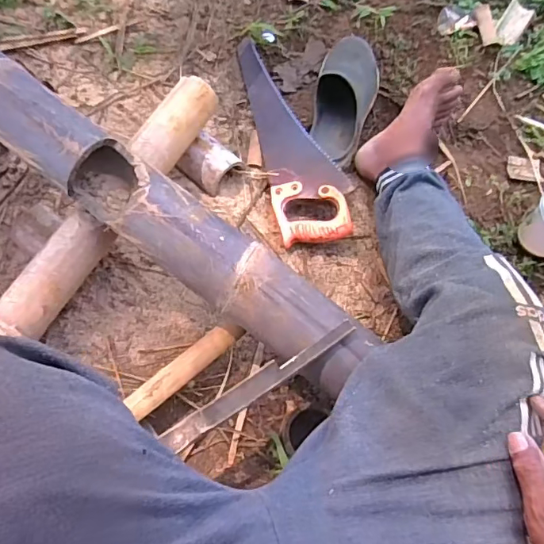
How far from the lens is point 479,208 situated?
84.0cm

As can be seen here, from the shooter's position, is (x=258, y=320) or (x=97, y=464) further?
(x=258, y=320)

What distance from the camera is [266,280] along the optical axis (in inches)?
23.92

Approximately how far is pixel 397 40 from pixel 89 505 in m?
0.990

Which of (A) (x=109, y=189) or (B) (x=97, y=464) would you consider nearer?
(B) (x=97, y=464)

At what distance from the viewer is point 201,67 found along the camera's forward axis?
961mm

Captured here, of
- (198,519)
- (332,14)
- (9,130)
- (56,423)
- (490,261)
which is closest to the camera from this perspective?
(56,423)

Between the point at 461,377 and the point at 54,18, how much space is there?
101.0cm

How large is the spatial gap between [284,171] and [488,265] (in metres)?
0.383

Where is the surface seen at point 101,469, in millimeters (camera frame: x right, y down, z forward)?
(-107, 125, 315)

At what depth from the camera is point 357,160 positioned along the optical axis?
2.784 ft

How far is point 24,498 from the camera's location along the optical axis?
278 millimetres

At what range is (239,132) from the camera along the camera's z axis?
2.932 feet

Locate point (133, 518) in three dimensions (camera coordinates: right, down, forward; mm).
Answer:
(-90, 159, 324)

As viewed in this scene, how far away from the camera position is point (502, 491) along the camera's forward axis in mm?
433

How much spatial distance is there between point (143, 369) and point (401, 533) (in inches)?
16.61

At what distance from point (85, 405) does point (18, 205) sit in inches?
23.54

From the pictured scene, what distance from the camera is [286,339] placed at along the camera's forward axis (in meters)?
0.595

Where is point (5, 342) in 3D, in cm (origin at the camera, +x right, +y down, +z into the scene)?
(-17.1, 4.5, 32.1)

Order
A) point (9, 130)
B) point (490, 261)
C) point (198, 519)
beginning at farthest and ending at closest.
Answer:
point (9, 130) → point (490, 261) → point (198, 519)

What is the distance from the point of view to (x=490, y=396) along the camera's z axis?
0.455 metres

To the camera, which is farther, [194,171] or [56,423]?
[194,171]

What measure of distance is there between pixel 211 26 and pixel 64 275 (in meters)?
0.614
